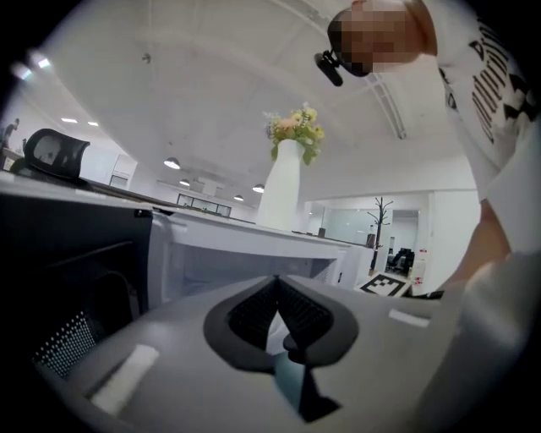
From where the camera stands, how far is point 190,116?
2.599m

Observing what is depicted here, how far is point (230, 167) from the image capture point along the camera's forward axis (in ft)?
17.239

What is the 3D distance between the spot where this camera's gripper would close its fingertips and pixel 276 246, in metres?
0.053

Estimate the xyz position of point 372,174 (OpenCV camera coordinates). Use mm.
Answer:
(2260, -908, 2397)

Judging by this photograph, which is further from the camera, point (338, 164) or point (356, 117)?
point (338, 164)

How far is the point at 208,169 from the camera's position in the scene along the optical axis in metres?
5.393

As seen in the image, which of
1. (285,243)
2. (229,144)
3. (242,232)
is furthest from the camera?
(229,144)

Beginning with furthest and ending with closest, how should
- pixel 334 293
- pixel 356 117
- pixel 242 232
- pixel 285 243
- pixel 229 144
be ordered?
pixel 229 144, pixel 356 117, pixel 285 243, pixel 242 232, pixel 334 293

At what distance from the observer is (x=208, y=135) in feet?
11.175

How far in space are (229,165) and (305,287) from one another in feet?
18.810

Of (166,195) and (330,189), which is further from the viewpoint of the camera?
(166,195)

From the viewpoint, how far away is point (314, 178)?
12.135 feet

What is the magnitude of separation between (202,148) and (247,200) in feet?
11.280

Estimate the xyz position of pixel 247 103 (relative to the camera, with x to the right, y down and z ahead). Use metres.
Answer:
(-0.578, -2.501, 2.302)

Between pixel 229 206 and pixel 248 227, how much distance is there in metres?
7.422

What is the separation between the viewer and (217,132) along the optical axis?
3263 millimetres

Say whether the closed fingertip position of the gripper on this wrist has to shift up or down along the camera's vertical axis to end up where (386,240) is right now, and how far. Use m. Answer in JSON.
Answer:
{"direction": "down", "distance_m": 0.758}

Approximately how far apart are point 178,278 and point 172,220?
0.270 metres

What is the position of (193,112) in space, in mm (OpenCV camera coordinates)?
(-2093, -2694, 2473)

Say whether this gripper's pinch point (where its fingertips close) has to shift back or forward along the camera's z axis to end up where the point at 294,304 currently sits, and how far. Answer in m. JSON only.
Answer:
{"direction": "back", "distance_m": 0.027}

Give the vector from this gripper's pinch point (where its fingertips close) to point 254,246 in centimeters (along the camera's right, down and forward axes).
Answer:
(-2.9, -1.6, 3.6)

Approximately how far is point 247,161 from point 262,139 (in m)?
1.403

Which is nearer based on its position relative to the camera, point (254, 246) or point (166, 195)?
point (254, 246)

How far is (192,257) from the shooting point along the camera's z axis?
32.7cm

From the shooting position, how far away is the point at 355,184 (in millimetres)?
2720

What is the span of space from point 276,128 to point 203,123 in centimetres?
402.2

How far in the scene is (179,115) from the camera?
249.9 cm
